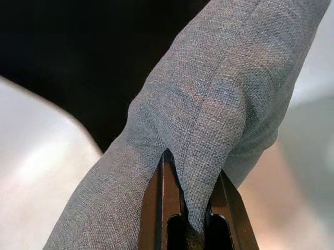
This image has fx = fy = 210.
Prompt: Camera distance of the grey pillow at (209, 109), in cm? A rough figure will do. Say it as you would aloud.
Response: Seven centimetres

Prompt: Camera distance of the point at (122, 207), in cm? A rough figure will do. Say it as you would aloud.
Response: Ten centimetres

Prompt: Camera distance of the point at (210, 214), in cm? A rough figure will do. Say it as you would aloud.
Response: Seven centimetres

Prompt: Camera distance of the point at (117, 199), in cm? A rough figure will do. Say it as you would aloud.
Response: Ten centimetres

Prompt: Camera distance of the point at (189, 131), in cm? A rough figure will do. Say it as you would aloud.
Response: Seven centimetres

Prompt: Camera distance of the point at (95, 234), in cm? A rough figure will do. Say it as you would aloud.
Response: Nine centimetres

